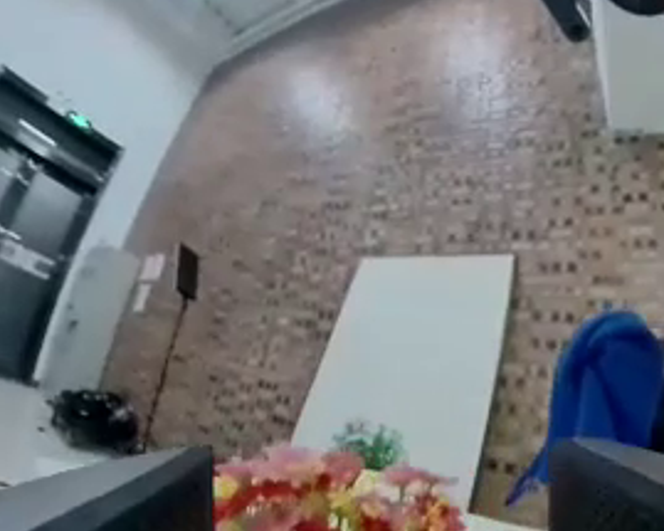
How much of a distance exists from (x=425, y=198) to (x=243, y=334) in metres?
1.559

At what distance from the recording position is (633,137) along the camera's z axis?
1.524 m

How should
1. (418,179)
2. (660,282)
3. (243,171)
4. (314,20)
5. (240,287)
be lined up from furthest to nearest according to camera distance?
(314,20)
(243,171)
(240,287)
(418,179)
(660,282)

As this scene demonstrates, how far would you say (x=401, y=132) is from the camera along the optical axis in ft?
8.322

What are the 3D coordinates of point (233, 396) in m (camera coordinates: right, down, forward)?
(-0.677, 0.879, 2.449)

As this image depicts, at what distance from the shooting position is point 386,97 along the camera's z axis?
2.806m

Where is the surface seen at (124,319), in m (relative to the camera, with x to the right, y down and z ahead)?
(-2.282, 0.589, 3.899)

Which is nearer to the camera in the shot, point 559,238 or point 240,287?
point 559,238

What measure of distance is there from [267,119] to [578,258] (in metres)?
3.278

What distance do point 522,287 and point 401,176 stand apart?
3.639 ft

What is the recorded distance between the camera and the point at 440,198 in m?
2.104

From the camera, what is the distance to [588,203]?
61.38 inches

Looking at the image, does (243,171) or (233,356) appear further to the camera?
(243,171)

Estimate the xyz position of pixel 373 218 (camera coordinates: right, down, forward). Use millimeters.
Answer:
(264, -299, 2350)

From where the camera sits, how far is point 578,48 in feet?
6.336

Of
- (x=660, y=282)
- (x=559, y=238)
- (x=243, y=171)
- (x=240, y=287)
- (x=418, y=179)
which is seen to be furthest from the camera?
(x=243, y=171)

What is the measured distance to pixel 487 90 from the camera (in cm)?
223.2

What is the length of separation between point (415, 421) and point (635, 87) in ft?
6.089

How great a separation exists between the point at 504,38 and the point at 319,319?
2.435 metres

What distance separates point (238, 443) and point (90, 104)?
183.75 inches

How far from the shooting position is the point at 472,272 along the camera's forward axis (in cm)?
174.1

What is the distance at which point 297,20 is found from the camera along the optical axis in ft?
15.507

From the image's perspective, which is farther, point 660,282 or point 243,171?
point 243,171
